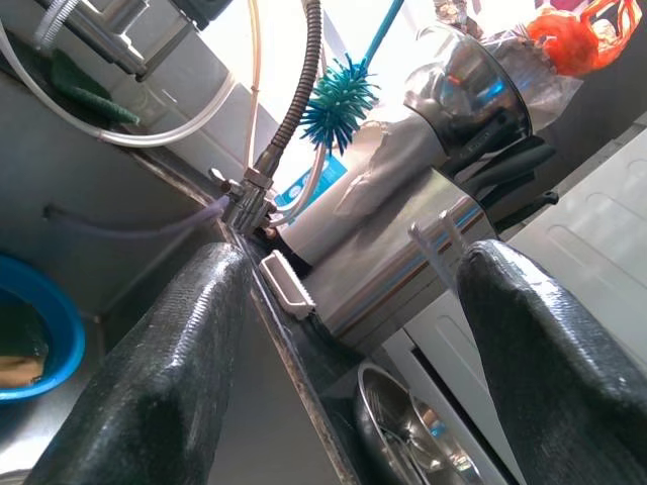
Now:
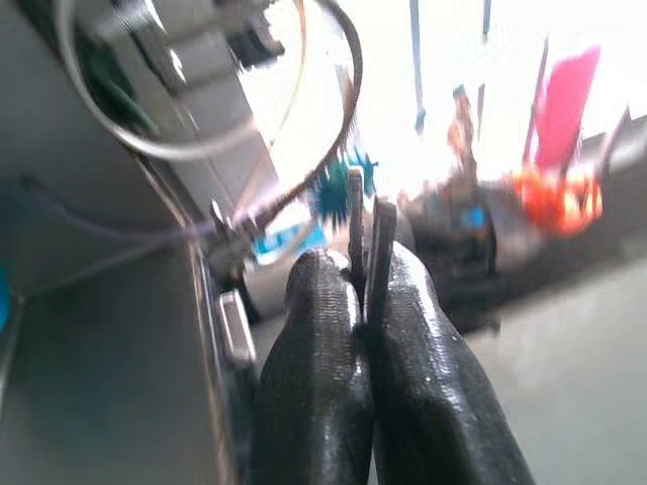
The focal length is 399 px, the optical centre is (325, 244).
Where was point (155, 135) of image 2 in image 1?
[142, 126]
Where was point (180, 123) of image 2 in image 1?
[159, 104]
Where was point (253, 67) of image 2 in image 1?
[210, 21]
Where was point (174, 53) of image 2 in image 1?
[124, 35]
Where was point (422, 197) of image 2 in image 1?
[430, 89]
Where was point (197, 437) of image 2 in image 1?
[279, 389]
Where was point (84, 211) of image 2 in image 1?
[112, 222]
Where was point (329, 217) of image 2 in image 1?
[335, 142]
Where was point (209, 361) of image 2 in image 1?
[269, 319]
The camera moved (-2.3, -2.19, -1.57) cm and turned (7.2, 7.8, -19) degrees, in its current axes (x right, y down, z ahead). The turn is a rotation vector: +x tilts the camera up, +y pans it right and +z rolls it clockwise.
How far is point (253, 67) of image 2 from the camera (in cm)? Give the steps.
Same point in image 1: (210, 21)
Lens distortion: small
Corrected for the turn = (210, 21) rotated by (-7.2, -7.8, 19) degrees = (229, 43)
Parallax in x = 229 − 253 = -24 px
Pixels from centre = 229 − 325 = -96 px
Depth = (focal length × move right − pixels from centre × move ahead) / parallax = (399 × (-2.3) − (-96) × (-1.57)) / (-24) = (-917.7 − 150.72) / (-24) = -1068.42 / (-24) = 44.5 cm
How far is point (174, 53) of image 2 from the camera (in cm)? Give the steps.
Same point in image 1: (124, 35)
Lens distortion: small
Corrected for the turn = (124, 35) rotated by (-7.2, -7.8, 19) degrees = (142, 22)
Parallax in x = 142 − 174 = -32 px
Pixels from centre = 142 − 325 = -183 px
Depth = (focal length × move right − pixels from centre × move ahead) / parallax = (399 × (-2.3) − (-183) × (-1.57)) / (-32) = (-917.7 − 287.31) / (-32) = -1205.01 / (-32) = 37.7 cm
